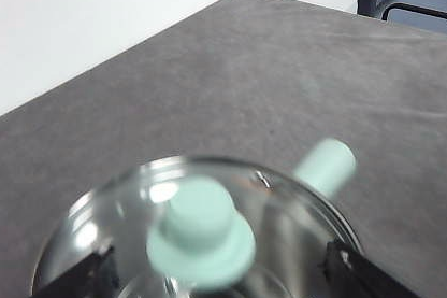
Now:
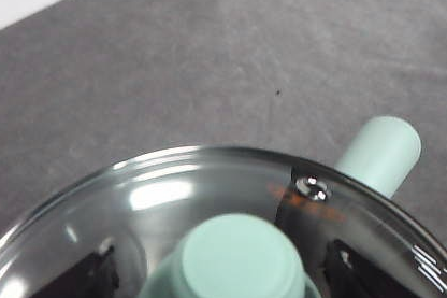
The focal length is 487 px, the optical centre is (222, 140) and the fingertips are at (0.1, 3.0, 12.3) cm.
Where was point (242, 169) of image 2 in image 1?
[218, 173]
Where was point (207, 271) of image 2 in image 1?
[185, 204]
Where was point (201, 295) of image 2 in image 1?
[180, 213]
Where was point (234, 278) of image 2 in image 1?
[198, 206]
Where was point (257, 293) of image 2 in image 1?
[209, 213]
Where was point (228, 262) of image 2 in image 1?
[196, 200]
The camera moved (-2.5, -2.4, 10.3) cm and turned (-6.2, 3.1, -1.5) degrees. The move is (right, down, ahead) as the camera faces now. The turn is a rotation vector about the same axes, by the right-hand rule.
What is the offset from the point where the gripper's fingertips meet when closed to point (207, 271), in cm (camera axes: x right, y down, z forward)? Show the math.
In image 1: (185, 204)
Lens distortion: small
With the camera's turn undone = (185, 204) rotated by (6.2, -3.1, 1.5) degrees = (158, 150)
Shift in y = 150 − 271 = -121 px
Pixels from centre = 150 − 140 = 10 px
Depth = (focal length × move down − pixels from centre × move ahead) ÷ shift = (487 × (-2.4) − 10 × 10.3) ÷ (-121) = (-1168.8 − 103) ÷ (-121) = -1271.8 ÷ (-121) = 10.5 cm
Right of the camera = (x − centre x) × depth ÷ focal length = (207 − 222) × 10.5 ÷ 487 = -0.3 cm
Down from the camera = (y − centre y) × depth ÷ focal length = (271 − 140) × 10.5 ÷ 487 = 2.8 cm
From the fingertips = (right, down, depth) − fingertips = (-0.3, 2.8, 10.5) − (0.1, 3.0, 12.3) = (-0.4, -0.2, -1.8) cm
Is that point where the fingertips would close? yes
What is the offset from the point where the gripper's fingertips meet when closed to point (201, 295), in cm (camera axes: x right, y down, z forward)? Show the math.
In image 1: (180, 213)
Lens distortion: small
With the camera's turn undone = (180, 213) rotated by (6.2, -3.1, 1.5) degrees = (153, 159)
Shift in y = 159 − 295 = -136 px
Pixels from centre = 159 − 140 = 19 px
Depth = (focal length × move down − pixels from centre × move ahead) ÷ shift = (487 × (-2.4) − 19 × 10.3) ÷ (-136) = (-1168.8 − 195.7) ÷ (-136) = -1364.5 ÷ (-136) = 10.0 cm
Right of the camera = (x − centre x) × depth ÷ focal length = (201 − 222) × 10.0 ÷ 487 = -0.4 cm
Down from the camera = (y − centre y) × depth ÷ focal length = (295 − 140) × 10.0 ÷ 487 = 3.2 cm
From the fingertips = (right, down, depth) − fingertips = (-0.4, 3.2, 10.0) − (0.1, 3.0, 12.3) = (-0.5, 0.2, -2.3) cm
Is that point where the fingertips would close? yes
